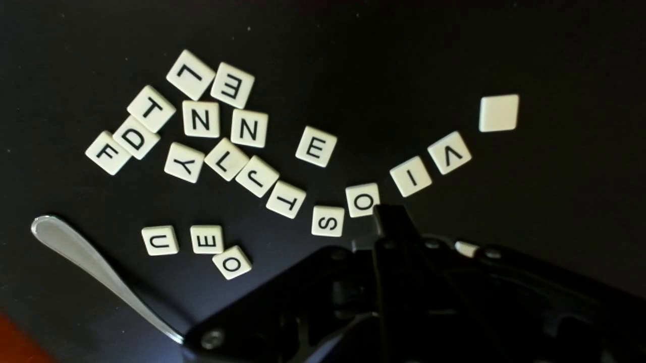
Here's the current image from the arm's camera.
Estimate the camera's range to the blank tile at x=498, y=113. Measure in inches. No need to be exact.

The blank tile at x=498, y=113 sits about 8 in away.

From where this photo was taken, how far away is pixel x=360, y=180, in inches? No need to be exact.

The depth is 9 in.

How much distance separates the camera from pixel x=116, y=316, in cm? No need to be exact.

26 cm or so.

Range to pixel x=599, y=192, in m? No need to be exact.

That's 0.22 m.

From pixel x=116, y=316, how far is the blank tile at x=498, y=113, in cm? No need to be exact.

approx 28 cm

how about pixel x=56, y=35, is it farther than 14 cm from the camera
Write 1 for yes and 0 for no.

1

